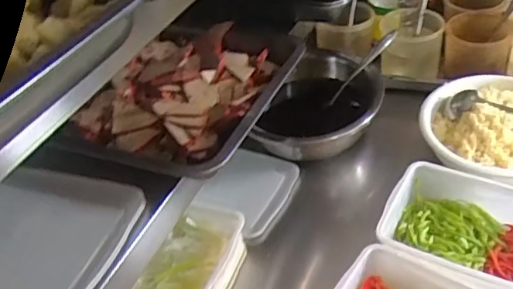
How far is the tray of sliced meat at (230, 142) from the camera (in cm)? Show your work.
Endpoints: (50, 142), (304, 43)
Physical size ≈ 36.3 cm
Apparent size = √((304 − 50)² + (142 − 43)²) = 273 px
Focal length ≈ 500 px
Depth = focal length × physical size ÷ apparent size = 500 × 36.3 ÷ 273 = 66.5 cm
